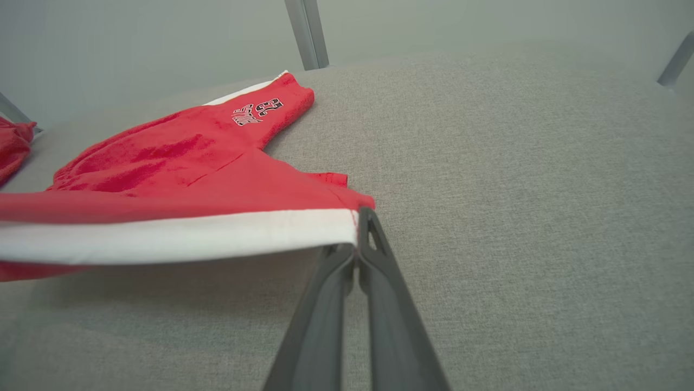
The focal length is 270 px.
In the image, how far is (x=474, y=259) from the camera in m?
0.186

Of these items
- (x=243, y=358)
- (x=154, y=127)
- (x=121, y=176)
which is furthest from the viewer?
(x=154, y=127)

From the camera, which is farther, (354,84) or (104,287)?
(354,84)

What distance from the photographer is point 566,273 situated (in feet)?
0.559

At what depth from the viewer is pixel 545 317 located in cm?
16.0

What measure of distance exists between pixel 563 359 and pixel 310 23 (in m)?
0.753

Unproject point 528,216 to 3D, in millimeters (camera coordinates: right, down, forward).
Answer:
(135, 16, 198)

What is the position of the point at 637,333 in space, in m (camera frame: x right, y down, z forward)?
(0.169, 0.080, 0.146)

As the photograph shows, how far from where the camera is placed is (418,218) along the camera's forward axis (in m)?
0.210

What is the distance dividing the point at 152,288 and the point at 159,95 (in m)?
0.791

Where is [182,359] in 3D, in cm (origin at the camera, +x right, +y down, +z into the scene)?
(-11.4, 11.3, 18.1)

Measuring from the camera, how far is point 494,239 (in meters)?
0.192

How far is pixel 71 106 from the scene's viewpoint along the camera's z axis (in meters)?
0.814

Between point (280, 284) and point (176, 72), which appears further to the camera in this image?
point (176, 72)

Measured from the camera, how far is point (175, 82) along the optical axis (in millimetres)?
755

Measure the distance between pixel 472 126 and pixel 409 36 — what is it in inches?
20.39

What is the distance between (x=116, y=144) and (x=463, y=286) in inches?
14.70

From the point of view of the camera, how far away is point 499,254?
0.185 metres

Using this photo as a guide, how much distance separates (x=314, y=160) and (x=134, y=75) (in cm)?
80.1

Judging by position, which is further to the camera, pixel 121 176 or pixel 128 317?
pixel 121 176

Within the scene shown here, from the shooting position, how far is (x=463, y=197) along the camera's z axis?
0.215m

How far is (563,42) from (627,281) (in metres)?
0.378

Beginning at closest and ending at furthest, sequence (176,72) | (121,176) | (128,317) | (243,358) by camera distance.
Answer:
(243,358)
(128,317)
(121,176)
(176,72)
